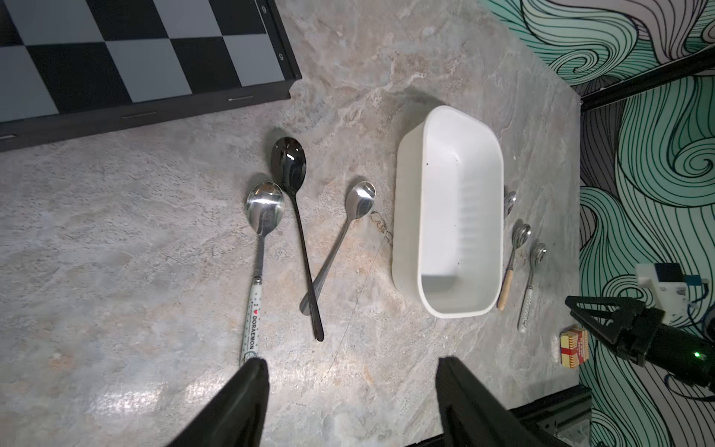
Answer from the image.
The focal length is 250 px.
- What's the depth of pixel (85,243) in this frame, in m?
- 0.195m
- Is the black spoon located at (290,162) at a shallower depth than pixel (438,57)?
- yes
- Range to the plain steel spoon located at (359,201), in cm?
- 30.2cm
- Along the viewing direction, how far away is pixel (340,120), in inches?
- 12.3in
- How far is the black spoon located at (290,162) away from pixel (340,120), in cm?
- 9.9cm
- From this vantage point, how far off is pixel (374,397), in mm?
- 318mm
